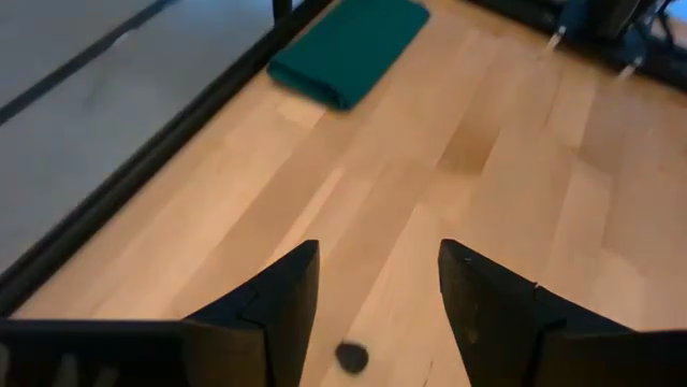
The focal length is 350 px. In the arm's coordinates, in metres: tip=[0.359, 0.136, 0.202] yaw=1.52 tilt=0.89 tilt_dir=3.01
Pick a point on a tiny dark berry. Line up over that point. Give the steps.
Tiny dark berry: at (351, 356)
Spot straight below the gripper: (333, 347)
Offset right in the image: about 0.014 m
Offset up in the image: about -0.007 m
Image right, in the arm's axes = (cos(yaw), sin(yaw)) = (cos(1.52), sin(1.52)) = (0.051, 0.999)
Image up, in the arm's axes = (-sin(yaw), cos(yaw)) = (-0.999, 0.051)
Move = offset right * image right + offset up * image up = 0.014 * (0.051, 0.999) + (-0.007) * (-0.999, 0.051) = (0.008, 0.014) m
Goal = tip + move = (0.359, 0.136) + (0.008, 0.014) = (0.367, 0.150) m
Distance to move = sqrt(0.008^2 + 0.014^2) = 0.016 m
Lined up to begin with (within 0.02 m)? 0.016 < 0.02, so yes
